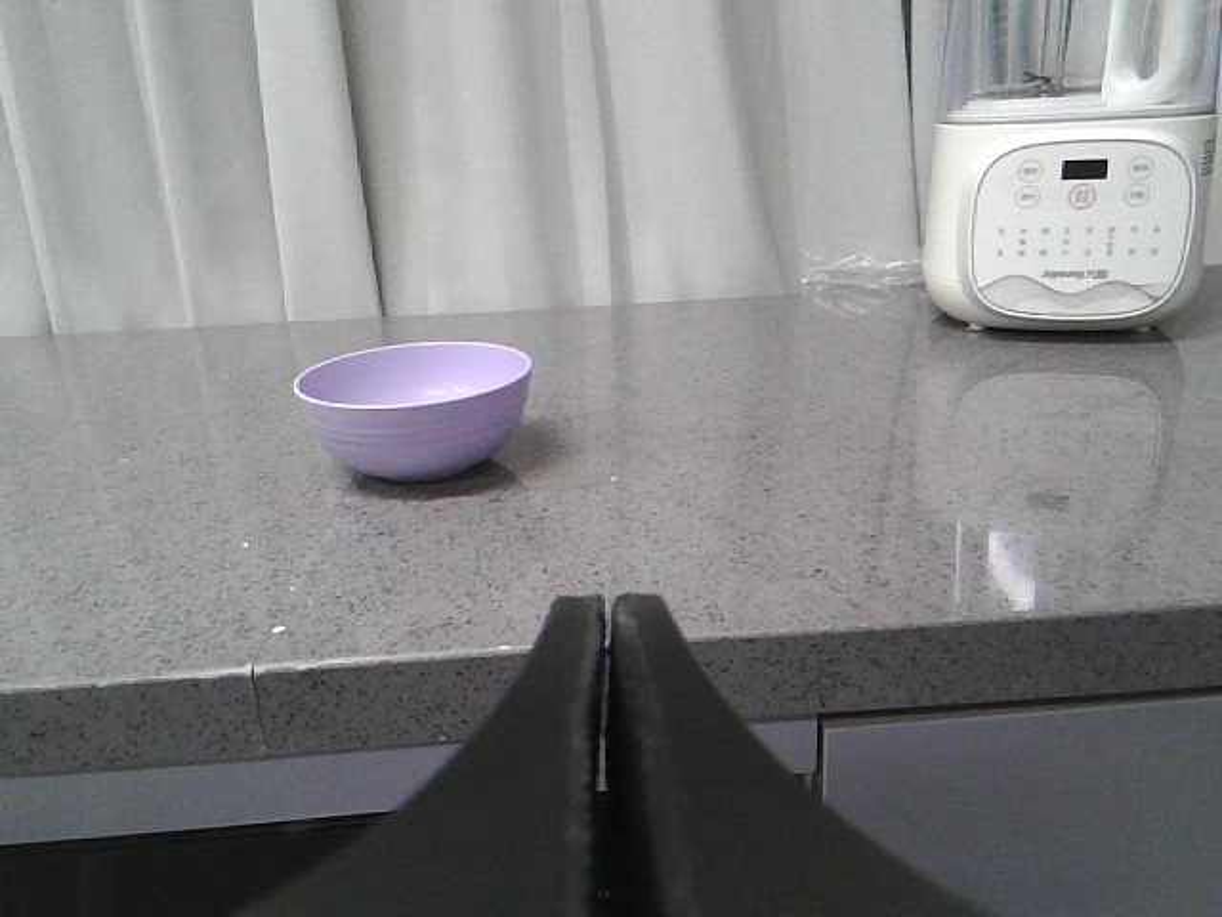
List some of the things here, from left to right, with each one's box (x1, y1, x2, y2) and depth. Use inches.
- white curtain: [0, 0, 916, 334]; 35.6 in
- purple bowl: [294, 342, 533, 481]; 19.0 in
- white blender: [922, 0, 1220, 331]; 27.4 in

